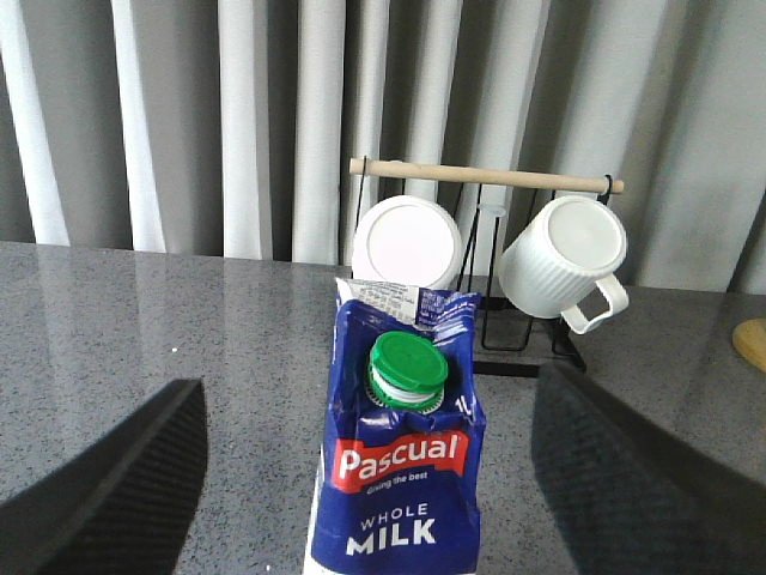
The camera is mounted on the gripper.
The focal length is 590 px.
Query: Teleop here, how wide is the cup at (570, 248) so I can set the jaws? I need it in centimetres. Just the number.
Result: 9.8
